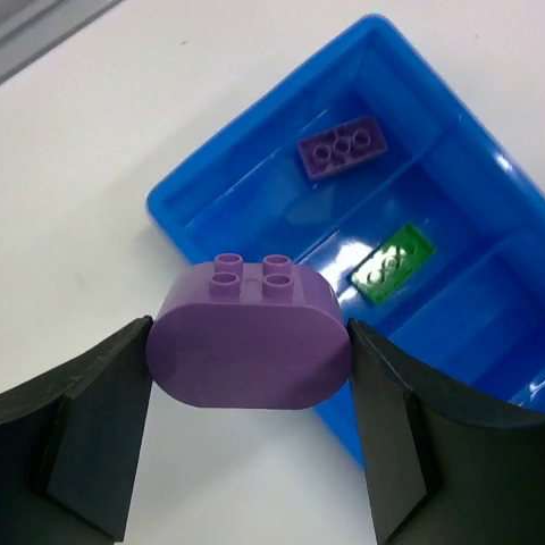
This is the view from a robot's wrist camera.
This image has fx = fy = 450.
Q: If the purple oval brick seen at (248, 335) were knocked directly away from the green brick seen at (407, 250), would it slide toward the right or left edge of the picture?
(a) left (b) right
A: (a) left
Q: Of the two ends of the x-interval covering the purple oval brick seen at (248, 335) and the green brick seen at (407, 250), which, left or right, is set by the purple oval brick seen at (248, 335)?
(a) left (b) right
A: (a) left
